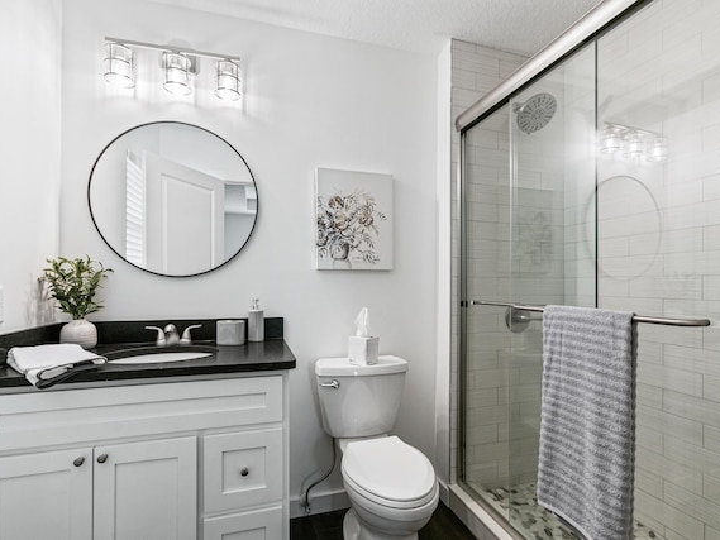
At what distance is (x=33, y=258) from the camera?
1545 millimetres

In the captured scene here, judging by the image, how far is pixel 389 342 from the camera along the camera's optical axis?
2.15 meters

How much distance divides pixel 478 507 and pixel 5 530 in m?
1.76

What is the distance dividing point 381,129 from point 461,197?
562 millimetres

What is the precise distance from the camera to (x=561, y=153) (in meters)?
1.47

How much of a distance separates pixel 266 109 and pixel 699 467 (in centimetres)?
211

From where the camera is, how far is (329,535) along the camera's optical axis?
1815mm

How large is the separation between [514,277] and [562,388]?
538 millimetres

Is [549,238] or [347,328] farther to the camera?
[347,328]

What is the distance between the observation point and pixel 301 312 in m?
2.02

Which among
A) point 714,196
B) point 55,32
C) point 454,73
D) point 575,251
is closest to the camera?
point 714,196

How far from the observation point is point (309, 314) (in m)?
2.03

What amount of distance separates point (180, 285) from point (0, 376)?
0.76 metres

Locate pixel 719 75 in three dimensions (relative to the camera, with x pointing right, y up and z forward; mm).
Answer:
(898, 487, 1005)

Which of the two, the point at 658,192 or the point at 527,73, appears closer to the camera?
the point at 658,192

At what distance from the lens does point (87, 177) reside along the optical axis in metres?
1.78

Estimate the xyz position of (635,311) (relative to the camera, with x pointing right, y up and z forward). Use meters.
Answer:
(0.81, -0.12, 1.18)

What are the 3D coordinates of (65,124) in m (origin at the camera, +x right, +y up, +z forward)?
(-1.28, 0.63, 1.74)

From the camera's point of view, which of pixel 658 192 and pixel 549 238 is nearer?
pixel 658 192

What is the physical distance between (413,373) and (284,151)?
135cm

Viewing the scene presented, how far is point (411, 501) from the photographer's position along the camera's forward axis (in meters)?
1.34

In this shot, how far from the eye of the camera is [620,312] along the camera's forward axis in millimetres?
1101

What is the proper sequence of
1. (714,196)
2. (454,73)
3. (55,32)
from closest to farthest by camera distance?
1. (714,196)
2. (55,32)
3. (454,73)
